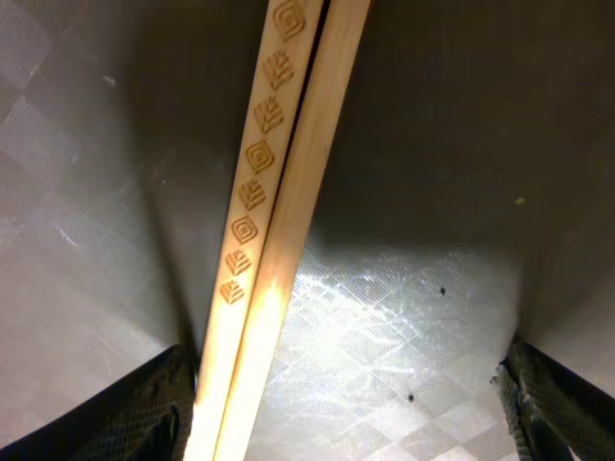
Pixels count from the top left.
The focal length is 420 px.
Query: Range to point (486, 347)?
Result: It's roughly 3.6 inches from the lens.
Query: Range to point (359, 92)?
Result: It's roughly 2.8 inches from the lens.
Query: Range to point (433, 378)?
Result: It's roughly 3.8 inches from the lens.
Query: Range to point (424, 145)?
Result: It's roughly 2.9 inches from the lens.
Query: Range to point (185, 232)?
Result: It's roughly 3.4 inches from the lens.
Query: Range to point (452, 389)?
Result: It's roughly 3.9 inches from the lens.
